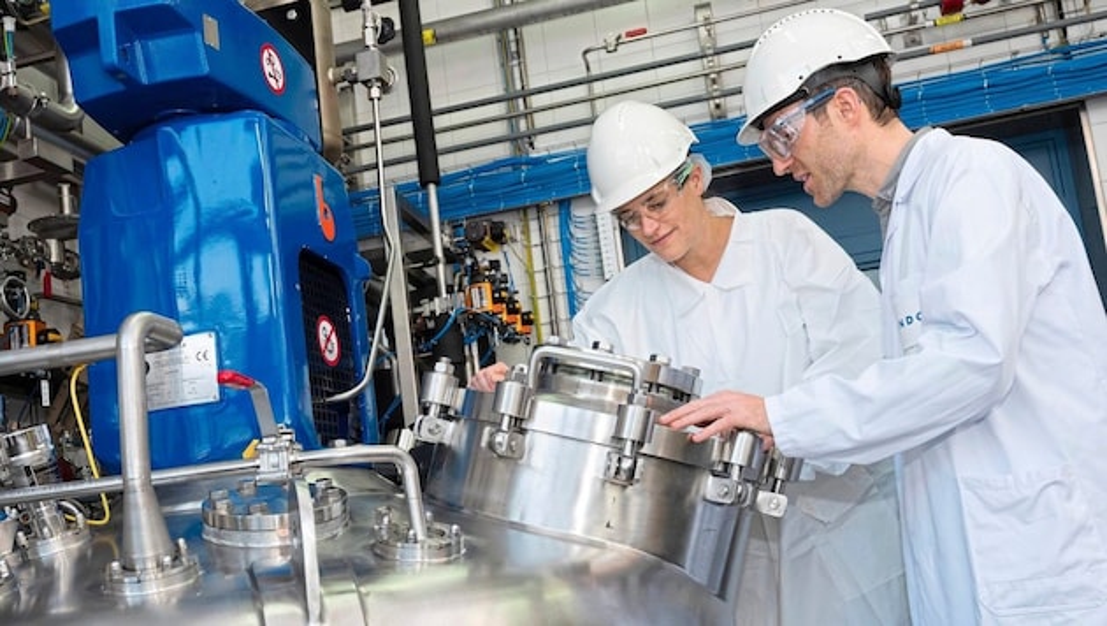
<question>At what distance from the camera does the spot at (466, 459) appear in m? Number only.</question>
<answer>2.1</answer>
<question>depth from camera for the stainless steel vessel located at (600, 459)
Use m. Number only.</question>
<answer>2.0</answer>
<question>what is distance between the blue machine casing located at (229, 276) and the stainless steel vessel located at (600, 459)
Use m. Number only.</question>
<answer>0.7</answer>
<question>What's the straight distance from the safety glasses located at (656, 199) over to the white hard hat located at (802, 58) in m? Number only.</question>
<answer>0.5</answer>
